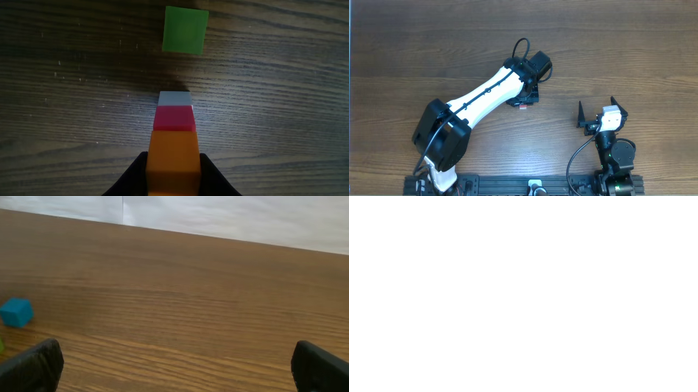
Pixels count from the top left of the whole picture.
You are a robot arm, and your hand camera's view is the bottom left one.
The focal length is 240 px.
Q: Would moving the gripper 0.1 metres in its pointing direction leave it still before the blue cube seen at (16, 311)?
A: yes
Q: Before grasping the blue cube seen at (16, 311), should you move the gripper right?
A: no
